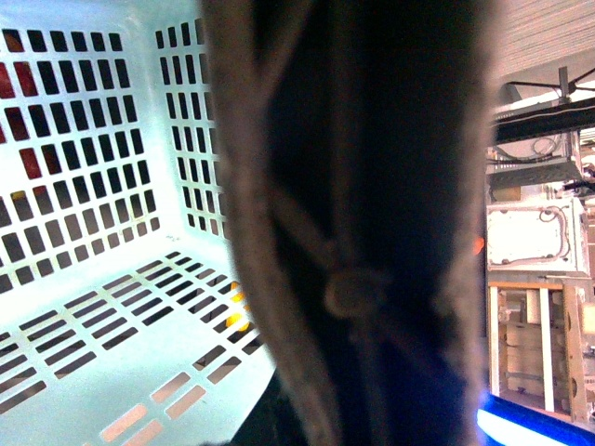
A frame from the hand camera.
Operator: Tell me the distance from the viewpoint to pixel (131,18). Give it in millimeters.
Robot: Around 270mm.
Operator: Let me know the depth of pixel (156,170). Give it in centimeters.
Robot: Roughly 32.0cm.
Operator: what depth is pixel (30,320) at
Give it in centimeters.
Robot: About 27.5cm from the camera.
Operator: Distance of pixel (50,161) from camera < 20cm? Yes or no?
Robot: no
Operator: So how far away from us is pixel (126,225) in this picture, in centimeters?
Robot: 31.9cm from the camera.
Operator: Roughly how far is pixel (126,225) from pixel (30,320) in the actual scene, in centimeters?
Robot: They're about 9.9cm apart.
